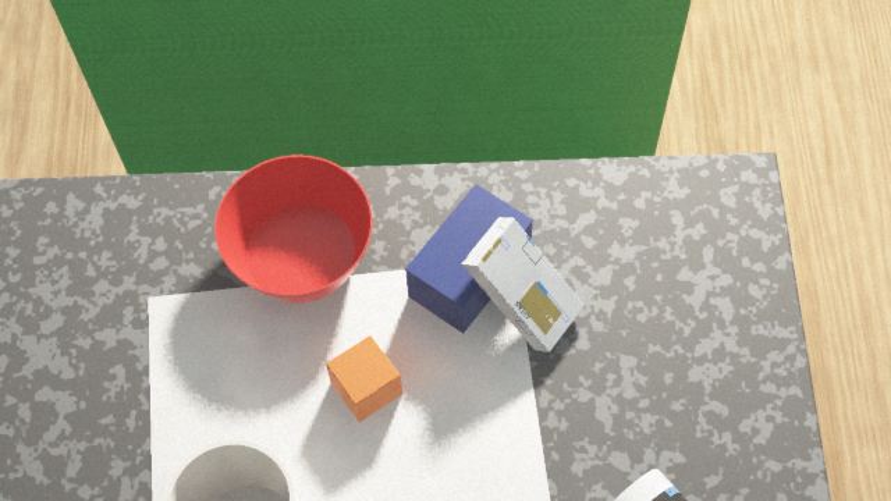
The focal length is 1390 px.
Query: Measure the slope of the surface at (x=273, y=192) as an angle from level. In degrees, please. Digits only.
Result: 71
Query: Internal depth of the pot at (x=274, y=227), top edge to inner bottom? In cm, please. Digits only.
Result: 4
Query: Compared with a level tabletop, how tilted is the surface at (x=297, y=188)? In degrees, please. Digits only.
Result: 71
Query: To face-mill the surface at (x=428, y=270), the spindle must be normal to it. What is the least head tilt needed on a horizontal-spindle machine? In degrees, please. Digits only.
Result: 90
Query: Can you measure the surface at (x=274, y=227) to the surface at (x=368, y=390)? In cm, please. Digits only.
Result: 16
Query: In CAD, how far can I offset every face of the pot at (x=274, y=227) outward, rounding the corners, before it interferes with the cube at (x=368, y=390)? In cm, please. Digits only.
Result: 4
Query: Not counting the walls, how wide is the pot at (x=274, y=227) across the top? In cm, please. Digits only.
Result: 11
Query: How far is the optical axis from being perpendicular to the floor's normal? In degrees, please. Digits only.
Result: 64
